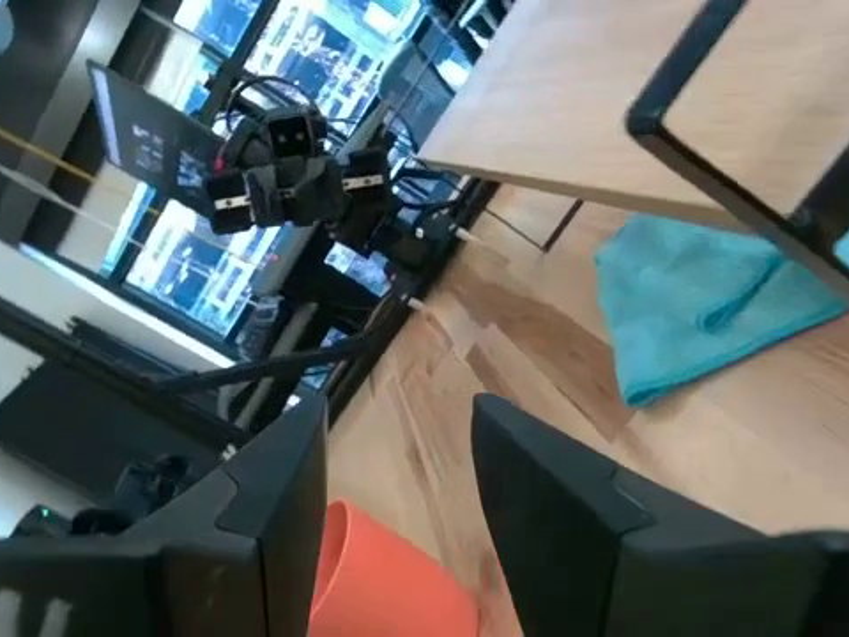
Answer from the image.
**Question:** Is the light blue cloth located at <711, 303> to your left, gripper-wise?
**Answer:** no

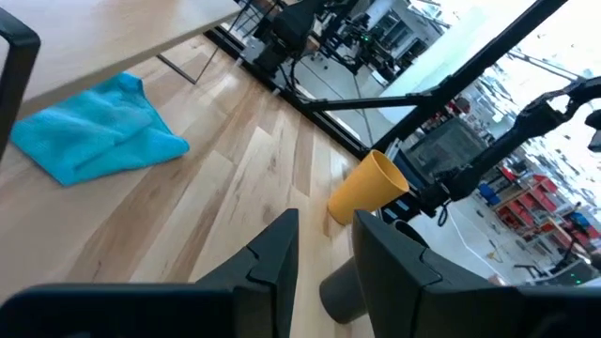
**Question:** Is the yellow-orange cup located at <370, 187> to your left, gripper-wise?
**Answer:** no

